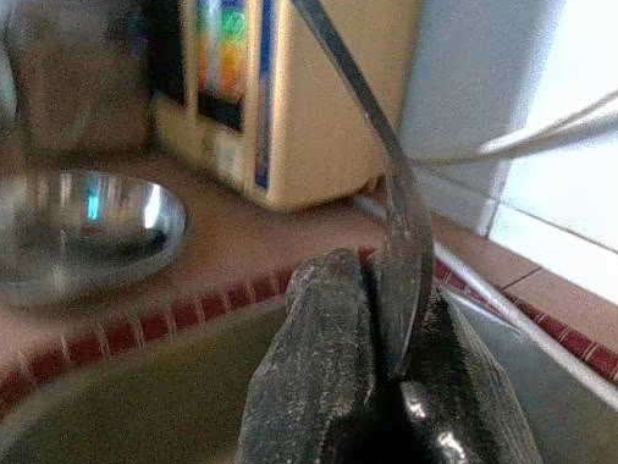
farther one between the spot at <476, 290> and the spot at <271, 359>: the spot at <476, 290>
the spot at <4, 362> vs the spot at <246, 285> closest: the spot at <4, 362>
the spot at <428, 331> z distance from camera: 66 millimetres
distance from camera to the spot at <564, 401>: 302 millimetres
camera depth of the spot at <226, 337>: 326 millimetres
